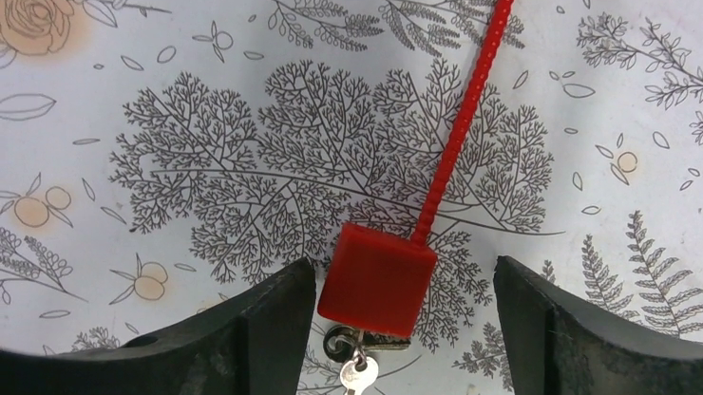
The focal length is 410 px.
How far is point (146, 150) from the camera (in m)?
0.14
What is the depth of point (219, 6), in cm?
13.6
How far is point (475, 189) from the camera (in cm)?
14.9
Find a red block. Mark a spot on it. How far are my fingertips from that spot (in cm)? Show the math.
Where the fingertips would meet: pixel (404, 267), depth ~ 14.9 cm
Red block: pixel (381, 268), depth ~ 13.3 cm
Forward = object depth - fingertip depth = 13.3 - 14.9 = -1.6 cm
Right of the fingertips ~ -0.7 cm
Down from the fingertips ~ -0.2 cm
Total distance = sqrt(forward**2 + right**2 + down**2) = sqrt((-1.6)**2 + (-0.7)**2 + (-0.2)**2) = 1.8 cm
